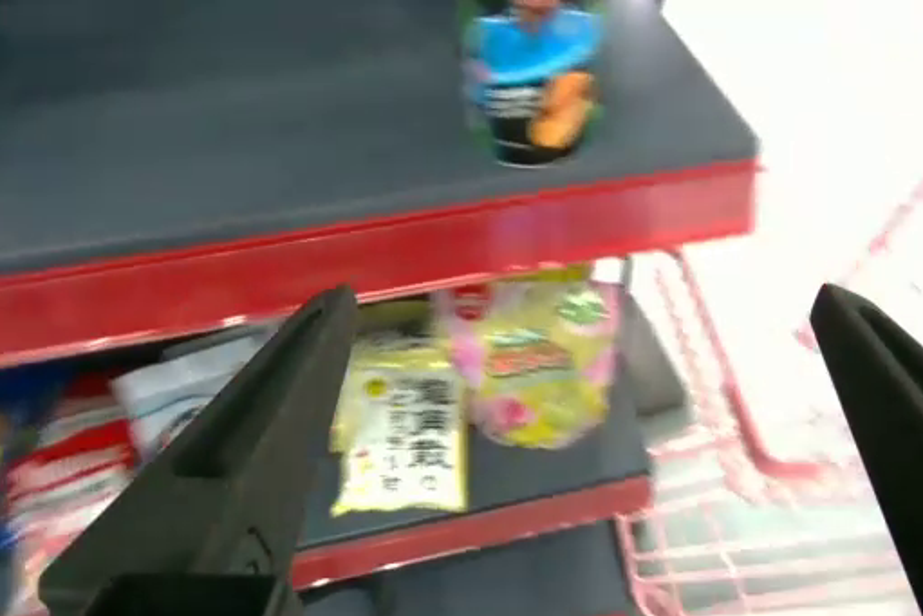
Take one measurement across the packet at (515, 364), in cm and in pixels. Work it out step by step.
True size ≈ 15.5 cm
Endpoints: (456, 364), (613, 364)
Size in the image = 613 - 456 = 157 px
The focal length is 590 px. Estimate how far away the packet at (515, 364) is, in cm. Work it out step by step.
Depth = focal length × true size / size in the image = 590 × 15.5 / 157 = 58.2 cm
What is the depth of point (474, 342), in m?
0.56
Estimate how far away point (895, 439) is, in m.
0.10
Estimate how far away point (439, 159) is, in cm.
29.0
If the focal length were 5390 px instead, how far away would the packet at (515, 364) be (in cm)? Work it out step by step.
Depth = focal length × true size / size in the image = 5390 × 15.5 / 157 = 532.1 cm
